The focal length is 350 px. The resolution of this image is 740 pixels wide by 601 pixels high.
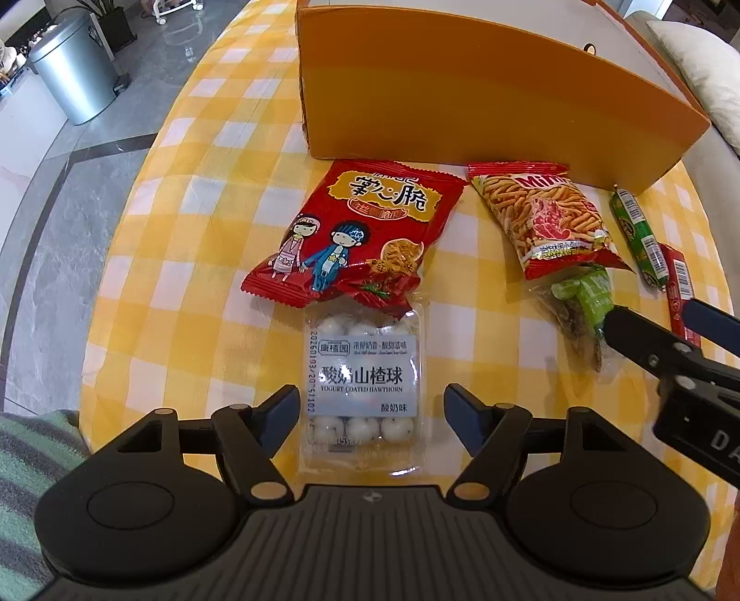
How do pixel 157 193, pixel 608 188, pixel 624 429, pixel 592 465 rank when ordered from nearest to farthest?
pixel 592 465 → pixel 624 429 → pixel 157 193 → pixel 608 188

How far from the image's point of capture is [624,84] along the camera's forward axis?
5.09 inches

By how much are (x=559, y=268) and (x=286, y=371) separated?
15.8 cm

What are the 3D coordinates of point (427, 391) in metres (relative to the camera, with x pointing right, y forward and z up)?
(0.029, 0.178, -0.044)

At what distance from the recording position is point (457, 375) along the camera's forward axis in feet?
0.598

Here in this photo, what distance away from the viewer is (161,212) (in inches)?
7.85

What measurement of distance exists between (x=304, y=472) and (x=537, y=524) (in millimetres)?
140

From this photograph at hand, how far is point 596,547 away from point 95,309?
27.5 centimetres

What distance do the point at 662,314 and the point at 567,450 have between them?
0.229 meters

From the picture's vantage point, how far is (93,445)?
153 mm

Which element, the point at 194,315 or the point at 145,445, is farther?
the point at 194,315

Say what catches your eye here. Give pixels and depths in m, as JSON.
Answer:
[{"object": "yogurt hawthorn pack", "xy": [365, 383], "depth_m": 0.161}, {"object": "red noodle-snack bag", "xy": [356, 230], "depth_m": 0.169}]

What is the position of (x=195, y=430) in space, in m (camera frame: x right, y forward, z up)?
(-0.051, 0.085, -0.035)

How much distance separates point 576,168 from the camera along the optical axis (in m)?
0.214

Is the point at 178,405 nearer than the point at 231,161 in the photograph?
Yes

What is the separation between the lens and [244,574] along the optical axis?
1.47 inches

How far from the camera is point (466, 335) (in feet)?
0.620

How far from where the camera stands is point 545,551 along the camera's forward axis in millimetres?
41
